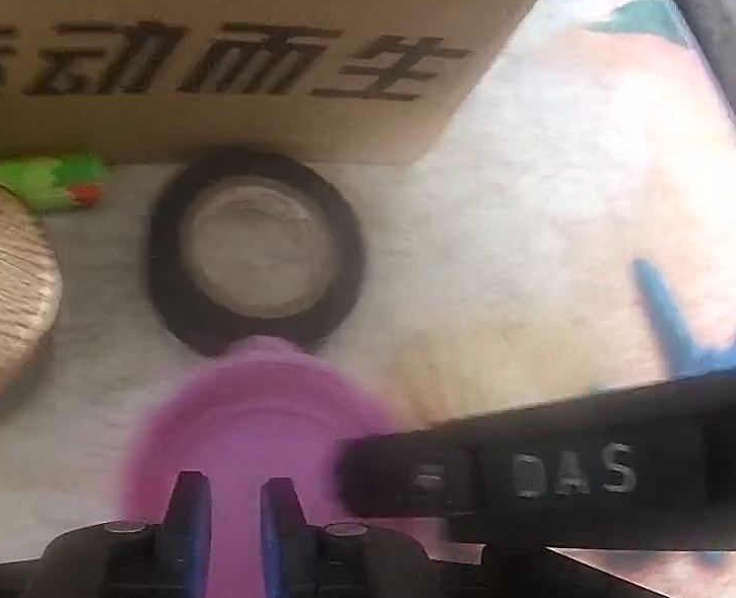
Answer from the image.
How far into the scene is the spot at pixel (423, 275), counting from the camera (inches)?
9.6
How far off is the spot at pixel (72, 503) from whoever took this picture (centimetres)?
17.9
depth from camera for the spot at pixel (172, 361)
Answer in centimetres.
20.3
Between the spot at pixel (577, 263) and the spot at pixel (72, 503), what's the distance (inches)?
7.4
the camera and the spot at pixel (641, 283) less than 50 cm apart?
yep
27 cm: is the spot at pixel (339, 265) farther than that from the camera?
nope
